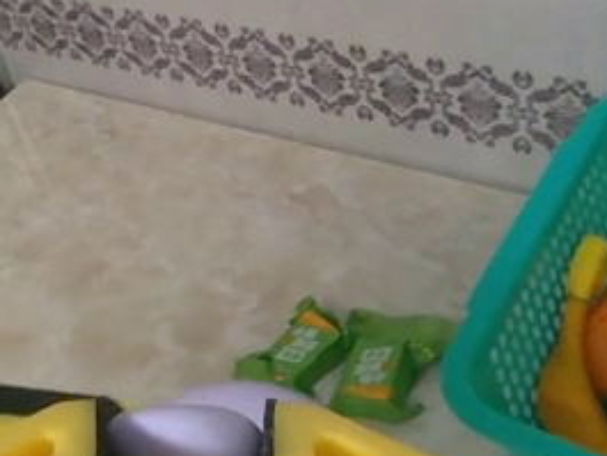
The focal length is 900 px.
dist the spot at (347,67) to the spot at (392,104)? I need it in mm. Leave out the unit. 44
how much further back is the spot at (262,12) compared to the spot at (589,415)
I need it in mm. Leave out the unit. 185
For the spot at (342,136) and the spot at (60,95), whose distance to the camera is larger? spot at (60,95)
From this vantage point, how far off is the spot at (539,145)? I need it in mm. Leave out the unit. 648
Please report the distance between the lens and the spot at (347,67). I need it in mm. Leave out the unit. 681
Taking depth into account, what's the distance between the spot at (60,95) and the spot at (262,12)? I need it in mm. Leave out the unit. 276
